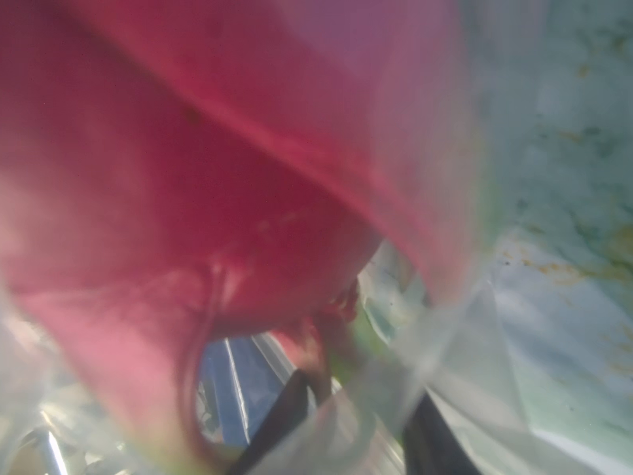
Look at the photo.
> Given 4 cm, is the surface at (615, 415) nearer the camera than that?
No.
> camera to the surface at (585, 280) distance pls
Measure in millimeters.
66 mm.
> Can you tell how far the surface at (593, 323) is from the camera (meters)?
0.068 m.
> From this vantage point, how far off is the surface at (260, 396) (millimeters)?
254 mm.
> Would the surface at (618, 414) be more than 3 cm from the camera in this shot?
Yes.
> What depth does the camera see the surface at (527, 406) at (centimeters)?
9.2 cm.
